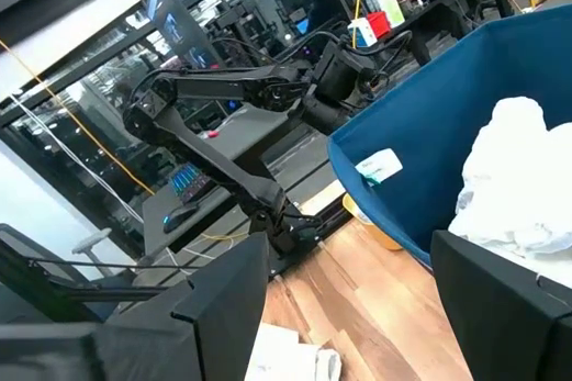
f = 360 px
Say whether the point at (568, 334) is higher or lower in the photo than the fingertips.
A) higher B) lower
B)
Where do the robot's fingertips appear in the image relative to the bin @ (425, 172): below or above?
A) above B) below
B)
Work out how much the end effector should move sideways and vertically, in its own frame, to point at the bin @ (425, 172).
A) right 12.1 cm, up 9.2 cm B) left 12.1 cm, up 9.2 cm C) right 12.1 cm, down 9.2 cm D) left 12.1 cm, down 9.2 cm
C)
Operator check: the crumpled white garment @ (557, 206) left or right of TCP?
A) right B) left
A)
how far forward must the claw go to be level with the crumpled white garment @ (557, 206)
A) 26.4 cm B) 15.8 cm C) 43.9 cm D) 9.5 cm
B)
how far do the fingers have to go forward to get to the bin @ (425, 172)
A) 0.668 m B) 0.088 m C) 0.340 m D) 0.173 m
C)
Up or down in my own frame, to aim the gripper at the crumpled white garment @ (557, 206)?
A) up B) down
B)
